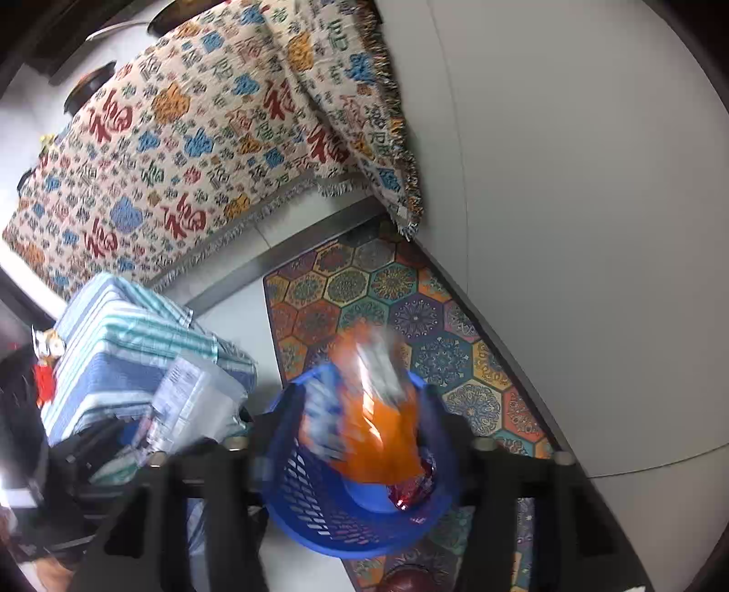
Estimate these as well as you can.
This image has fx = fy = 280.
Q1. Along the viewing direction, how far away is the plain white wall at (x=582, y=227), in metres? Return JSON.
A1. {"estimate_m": 0.226}

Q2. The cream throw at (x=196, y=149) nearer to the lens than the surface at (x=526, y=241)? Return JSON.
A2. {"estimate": false}

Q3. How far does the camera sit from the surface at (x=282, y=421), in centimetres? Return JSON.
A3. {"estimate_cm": 8.3}

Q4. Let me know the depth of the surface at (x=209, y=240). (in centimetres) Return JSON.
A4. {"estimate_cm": 66.8}

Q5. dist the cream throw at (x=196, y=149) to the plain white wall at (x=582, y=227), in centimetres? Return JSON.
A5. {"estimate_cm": 74.4}

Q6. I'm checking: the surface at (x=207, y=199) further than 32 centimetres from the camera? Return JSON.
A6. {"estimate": true}

